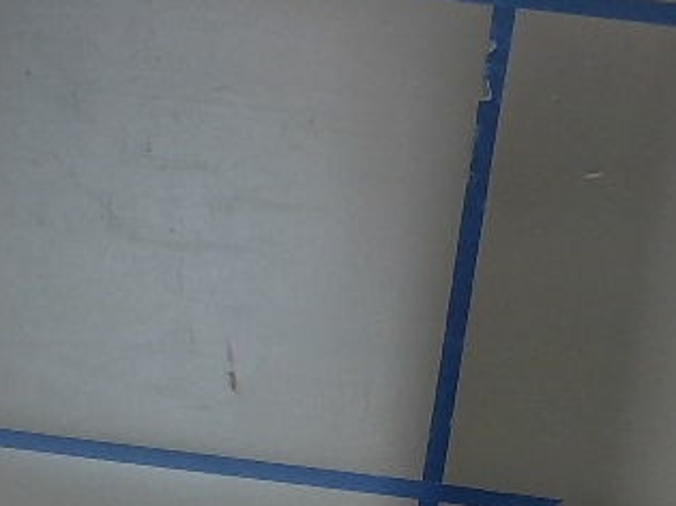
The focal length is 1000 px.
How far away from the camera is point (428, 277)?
1.512 ft

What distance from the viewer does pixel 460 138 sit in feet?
1.46

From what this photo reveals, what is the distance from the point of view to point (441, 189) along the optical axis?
45.2 cm

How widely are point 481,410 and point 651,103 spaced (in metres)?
0.16

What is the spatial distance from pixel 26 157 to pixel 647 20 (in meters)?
0.28

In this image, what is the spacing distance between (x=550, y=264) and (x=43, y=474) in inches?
10.50

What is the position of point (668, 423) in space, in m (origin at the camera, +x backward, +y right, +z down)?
(-0.473, 0.157, 0.081)

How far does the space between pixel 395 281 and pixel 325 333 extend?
0.137 feet

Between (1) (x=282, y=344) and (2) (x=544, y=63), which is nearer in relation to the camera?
(2) (x=544, y=63)

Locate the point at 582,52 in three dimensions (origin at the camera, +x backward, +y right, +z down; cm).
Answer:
(-43.6, 10.7, -8.7)

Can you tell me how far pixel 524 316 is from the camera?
46.3 cm

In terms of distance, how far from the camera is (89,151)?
0.45 meters

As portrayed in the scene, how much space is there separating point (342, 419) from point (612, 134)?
0.18 m

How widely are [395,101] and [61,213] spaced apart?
6.39 inches

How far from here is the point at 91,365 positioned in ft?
1.56

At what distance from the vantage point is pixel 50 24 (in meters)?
0.44

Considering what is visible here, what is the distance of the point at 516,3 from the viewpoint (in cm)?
43.2

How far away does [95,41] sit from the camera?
442 mm

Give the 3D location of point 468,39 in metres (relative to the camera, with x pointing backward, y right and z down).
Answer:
(-0.436, 0.057, -0.093)

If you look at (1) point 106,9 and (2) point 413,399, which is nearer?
(1) point 106,9
